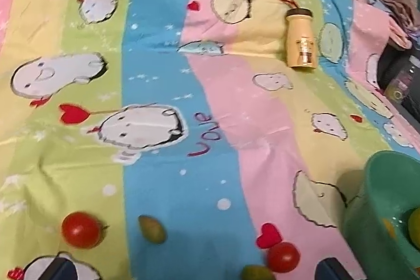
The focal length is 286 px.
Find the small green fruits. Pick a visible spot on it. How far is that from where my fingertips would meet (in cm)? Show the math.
Where the fingertips would meet: pixel (198, 253), depth: about 13.1 cm
Small green fruits: pixel (153, 228), depth: about 24.1 cm
Ahead = object depth - fingertip depth = 24.1 - 13.1 = 11.0 cm
Right of the fingertips: about -3.9 cm
Down from the fingertips: about 0.8 cm
Distance = sqrt(ahead^2 + right^2 + down^2) = sqrt(11.0^2 + (-3.9)^2 + 0.8^2) = 11.7 cm
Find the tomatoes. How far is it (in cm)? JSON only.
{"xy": [82, 230], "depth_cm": 21.4}
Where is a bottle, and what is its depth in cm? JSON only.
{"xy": [300, 39], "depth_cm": 53.6}
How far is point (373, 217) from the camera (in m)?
0.204
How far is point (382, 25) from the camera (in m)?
0.588
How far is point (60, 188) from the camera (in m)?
0.241
